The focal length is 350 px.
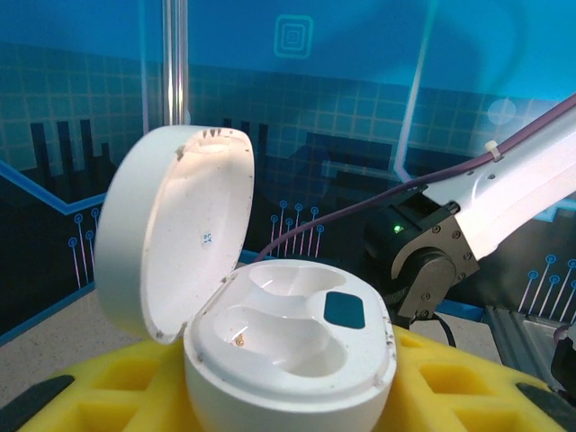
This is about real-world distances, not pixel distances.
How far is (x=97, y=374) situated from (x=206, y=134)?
0.048 metres

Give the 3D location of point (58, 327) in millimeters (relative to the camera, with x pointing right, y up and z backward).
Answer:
(-356, -174, -539)

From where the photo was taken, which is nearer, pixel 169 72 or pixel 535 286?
pixel 535 286

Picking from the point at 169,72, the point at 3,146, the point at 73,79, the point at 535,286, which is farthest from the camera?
the point at 169,72

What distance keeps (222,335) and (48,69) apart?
62.4cm

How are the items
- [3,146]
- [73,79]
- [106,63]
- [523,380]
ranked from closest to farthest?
[523,380], [3,146], [73,79], [106,63]

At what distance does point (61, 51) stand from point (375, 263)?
1.856 feet

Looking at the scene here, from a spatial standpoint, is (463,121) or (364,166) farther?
(364,166)

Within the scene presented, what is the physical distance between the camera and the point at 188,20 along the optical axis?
0.731 metres

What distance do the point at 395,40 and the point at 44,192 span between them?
0.650 metres

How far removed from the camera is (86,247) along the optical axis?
0.654 m

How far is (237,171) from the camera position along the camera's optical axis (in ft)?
0.297

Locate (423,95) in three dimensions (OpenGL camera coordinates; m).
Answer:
(0.249, 0.220, -0.640)

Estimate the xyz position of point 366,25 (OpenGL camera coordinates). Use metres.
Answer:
(0.144, 0.346, -0.634)

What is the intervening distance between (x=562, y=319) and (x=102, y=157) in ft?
3.064

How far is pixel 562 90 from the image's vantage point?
573 mm

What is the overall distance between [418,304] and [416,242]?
47mm

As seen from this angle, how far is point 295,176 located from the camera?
0.766 meters

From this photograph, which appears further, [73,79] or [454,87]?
[454,87]

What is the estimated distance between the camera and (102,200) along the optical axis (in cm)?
66.8

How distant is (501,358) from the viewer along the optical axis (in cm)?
56.6

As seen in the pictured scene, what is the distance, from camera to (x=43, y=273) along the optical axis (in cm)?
57.9

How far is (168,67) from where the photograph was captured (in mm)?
742
